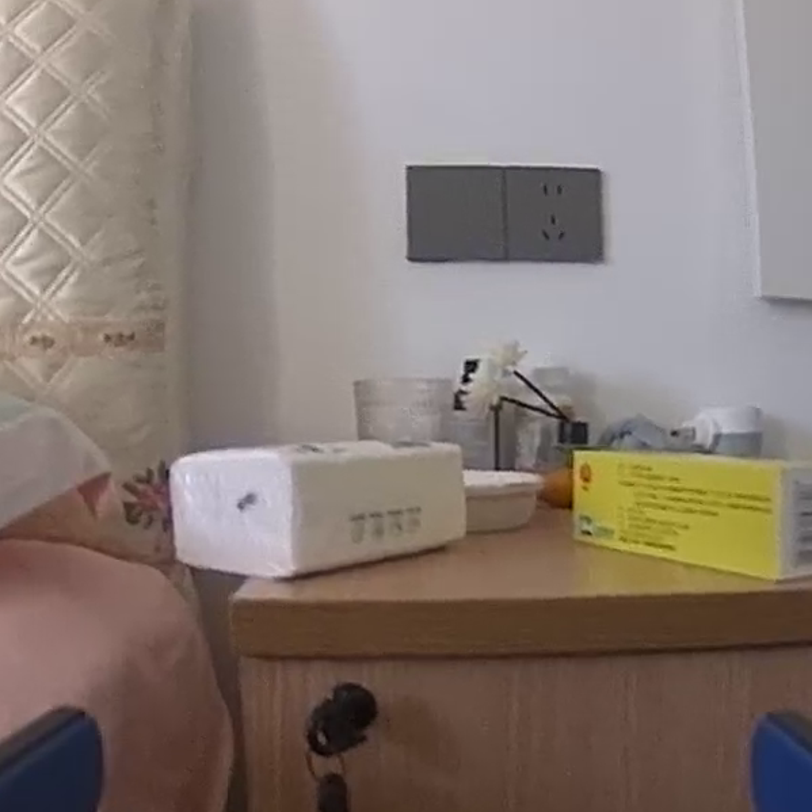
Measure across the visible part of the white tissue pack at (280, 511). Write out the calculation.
True span ≈ 15.9 cm
Endpoints: (174, 518), (463, 499)
Span in pixels = √((463 - 174)² + (518 - 499)²) = 290 px
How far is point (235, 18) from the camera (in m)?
0.839
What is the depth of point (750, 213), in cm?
86.1
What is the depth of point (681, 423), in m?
0.895
